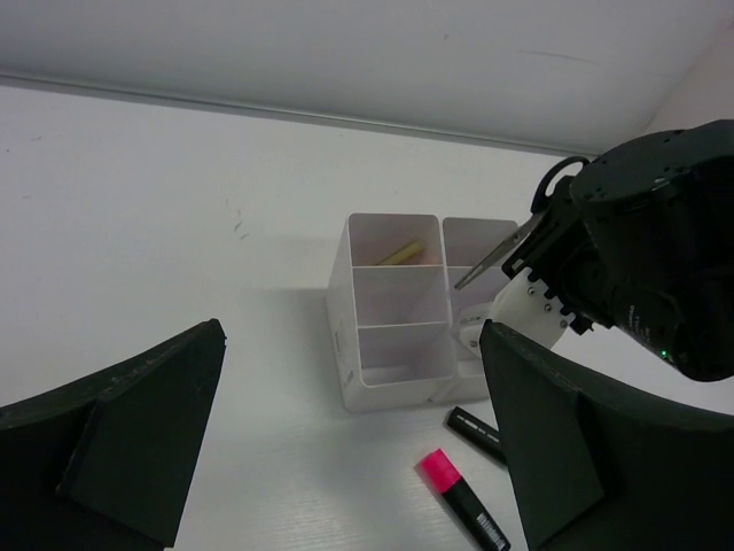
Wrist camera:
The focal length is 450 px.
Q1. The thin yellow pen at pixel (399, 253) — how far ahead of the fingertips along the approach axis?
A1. Approx. 241 mm.

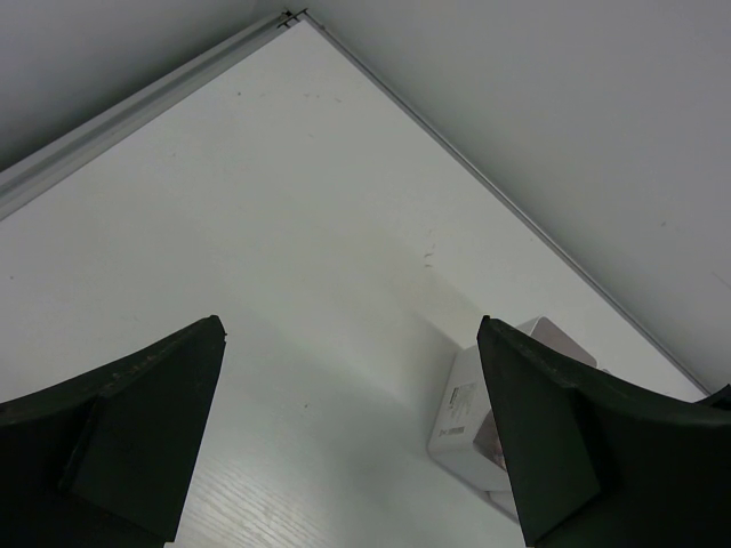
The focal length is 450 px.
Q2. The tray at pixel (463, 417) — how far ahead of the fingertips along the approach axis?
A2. Approx. 103 mm.

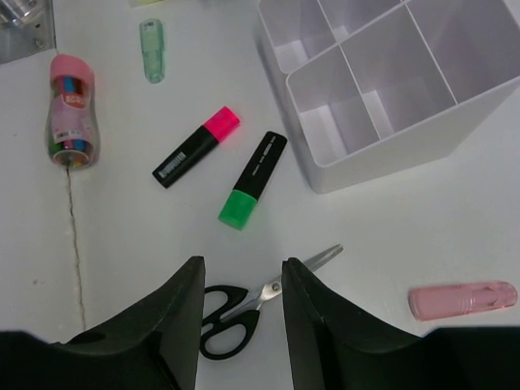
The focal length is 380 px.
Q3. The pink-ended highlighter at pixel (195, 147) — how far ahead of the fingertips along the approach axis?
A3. Approx. 224 mm.

